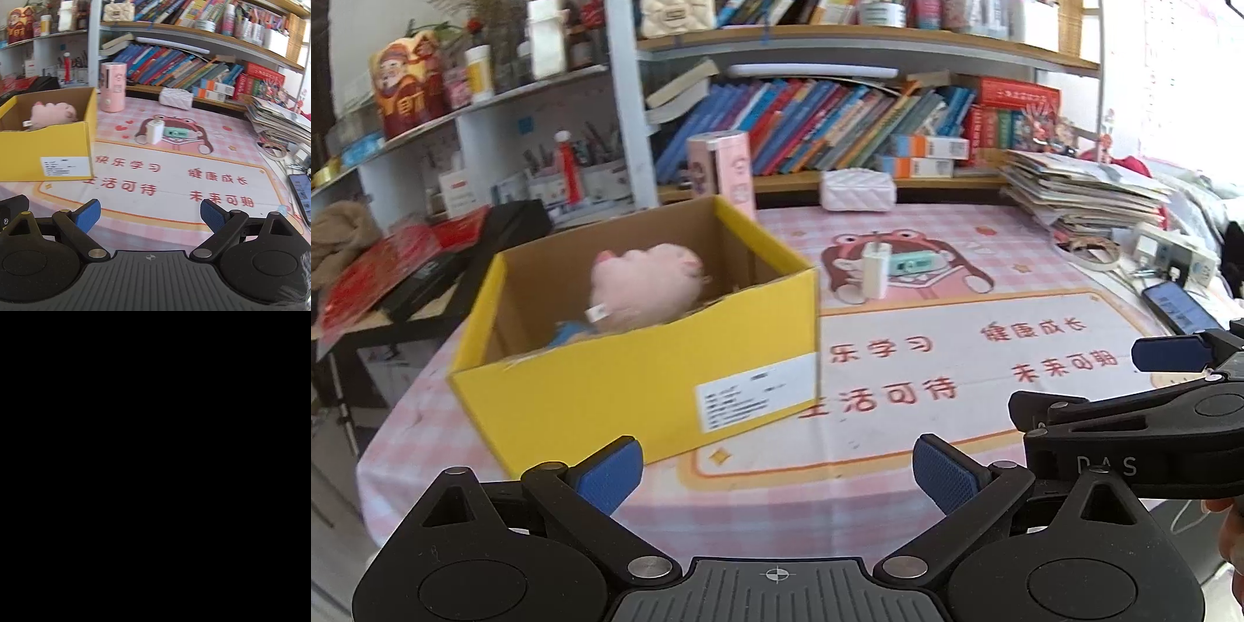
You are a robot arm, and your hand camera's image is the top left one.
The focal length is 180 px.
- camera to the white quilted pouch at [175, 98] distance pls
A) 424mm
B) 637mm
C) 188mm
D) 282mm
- B
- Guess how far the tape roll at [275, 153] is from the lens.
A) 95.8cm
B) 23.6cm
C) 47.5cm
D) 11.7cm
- C
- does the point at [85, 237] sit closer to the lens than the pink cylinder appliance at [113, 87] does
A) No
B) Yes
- B
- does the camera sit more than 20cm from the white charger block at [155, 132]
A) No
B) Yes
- B
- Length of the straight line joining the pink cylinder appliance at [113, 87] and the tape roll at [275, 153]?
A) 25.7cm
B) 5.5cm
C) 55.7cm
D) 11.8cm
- C
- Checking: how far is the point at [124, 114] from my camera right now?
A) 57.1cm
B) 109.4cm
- A
